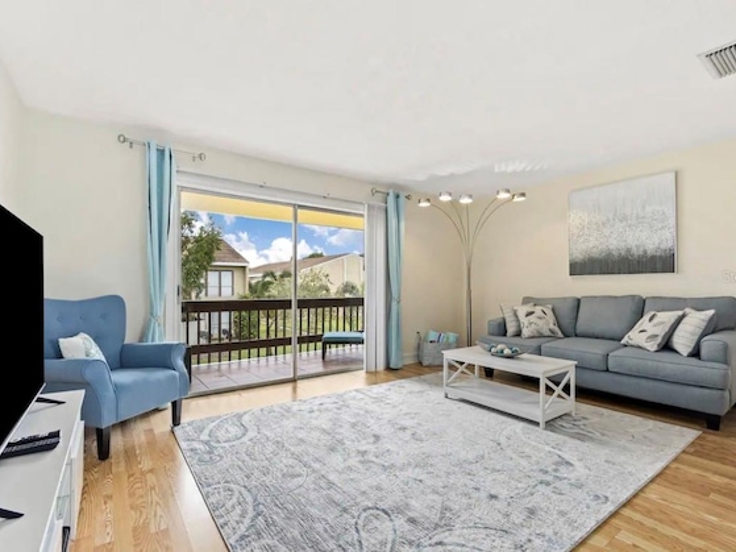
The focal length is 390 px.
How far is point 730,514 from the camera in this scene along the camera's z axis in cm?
178

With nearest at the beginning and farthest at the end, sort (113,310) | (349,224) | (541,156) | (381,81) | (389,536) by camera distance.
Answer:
(389,536) → (381,81) → (113,310) → (541,156) → (349,224)

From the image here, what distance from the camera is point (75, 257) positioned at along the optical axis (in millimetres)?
3039

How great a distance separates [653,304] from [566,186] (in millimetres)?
1618

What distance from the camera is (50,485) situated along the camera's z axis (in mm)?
1104

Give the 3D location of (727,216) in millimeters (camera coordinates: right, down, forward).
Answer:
(3155, -521, 3408)

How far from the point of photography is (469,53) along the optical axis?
213 cm

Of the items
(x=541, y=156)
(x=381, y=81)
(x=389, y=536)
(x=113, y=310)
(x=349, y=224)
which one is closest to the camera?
(x=389, y=536)

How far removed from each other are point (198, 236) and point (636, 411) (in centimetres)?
417

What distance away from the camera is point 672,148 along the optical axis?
3.59 m

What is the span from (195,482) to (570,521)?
72.6 inches

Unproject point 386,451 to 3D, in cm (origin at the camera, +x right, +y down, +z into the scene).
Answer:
(12, 109, 243)

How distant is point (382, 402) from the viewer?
3.43m

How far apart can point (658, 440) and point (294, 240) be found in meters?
3.58

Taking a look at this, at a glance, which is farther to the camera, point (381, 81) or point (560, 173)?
point (560, 173)

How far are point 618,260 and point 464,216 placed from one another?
2142 mm

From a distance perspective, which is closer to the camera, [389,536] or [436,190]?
[389,536]

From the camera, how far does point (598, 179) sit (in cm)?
425

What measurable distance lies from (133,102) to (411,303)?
371 cm

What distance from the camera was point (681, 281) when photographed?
3.70 metres

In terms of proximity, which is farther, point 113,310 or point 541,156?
point 541,156

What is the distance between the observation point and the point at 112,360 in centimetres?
289

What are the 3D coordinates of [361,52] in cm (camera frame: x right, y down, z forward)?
(-4, -123, 213)
